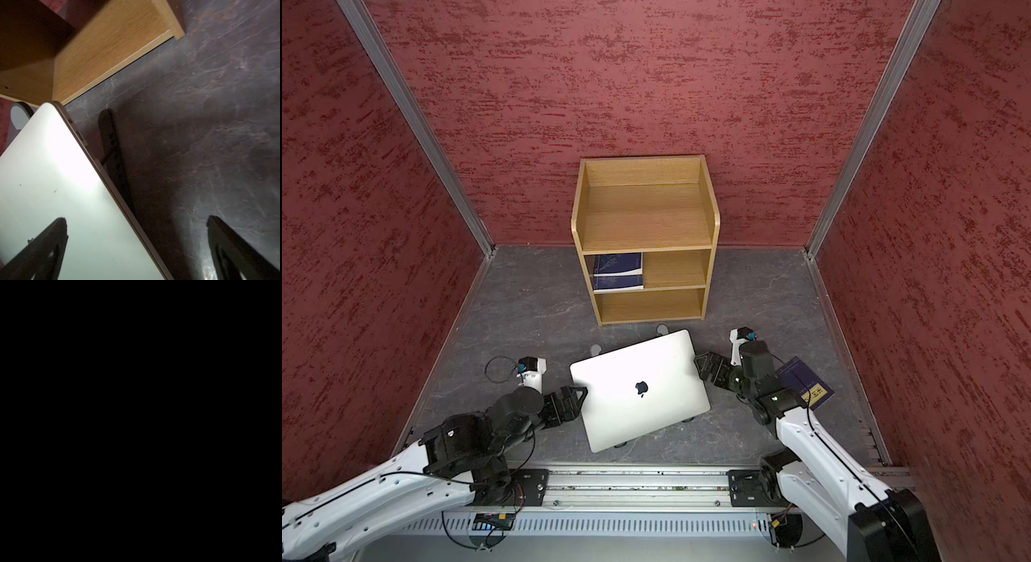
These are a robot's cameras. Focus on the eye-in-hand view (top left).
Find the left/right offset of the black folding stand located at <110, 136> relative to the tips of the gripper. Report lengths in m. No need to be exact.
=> 0.04 meters left or so.
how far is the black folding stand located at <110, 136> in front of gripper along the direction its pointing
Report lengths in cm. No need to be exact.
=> Approximately 16 centimeters.
